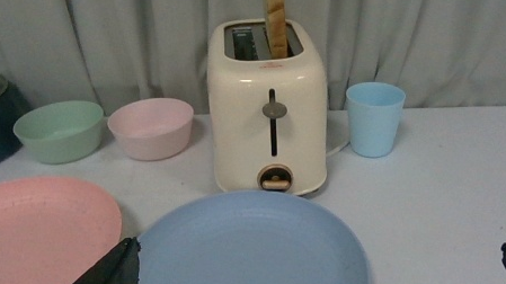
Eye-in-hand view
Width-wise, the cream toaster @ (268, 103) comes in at 13 centimeters.
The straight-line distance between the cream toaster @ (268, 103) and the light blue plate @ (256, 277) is 17 centimeters.
